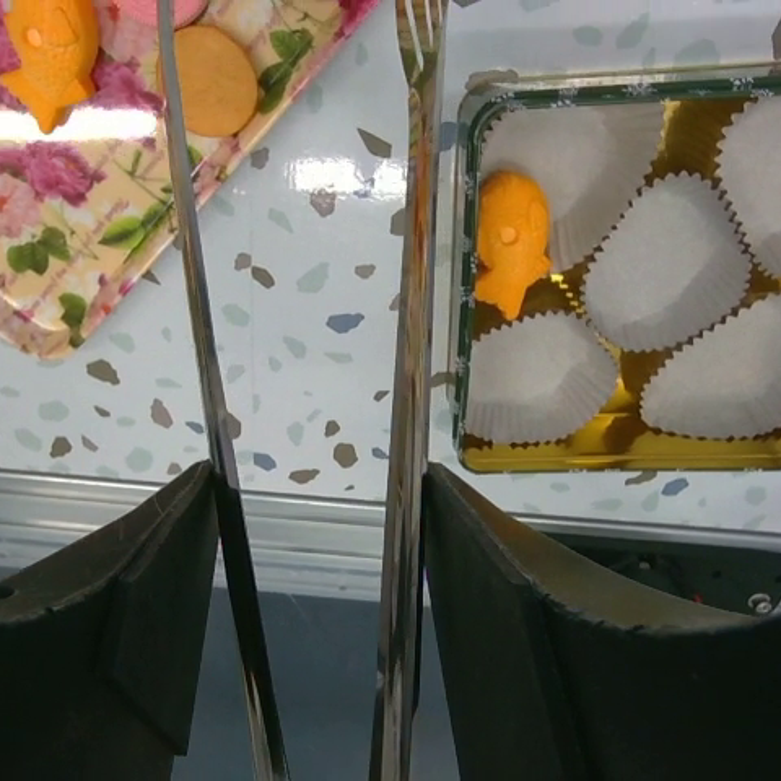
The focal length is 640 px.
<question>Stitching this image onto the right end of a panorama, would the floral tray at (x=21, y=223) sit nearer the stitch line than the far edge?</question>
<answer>yes</answer>
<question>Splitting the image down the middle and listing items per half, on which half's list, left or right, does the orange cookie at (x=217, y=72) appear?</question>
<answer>left</answer>
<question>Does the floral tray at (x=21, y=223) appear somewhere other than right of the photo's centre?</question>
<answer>yes</answer>
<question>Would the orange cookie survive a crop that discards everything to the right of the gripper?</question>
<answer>yes</answer>
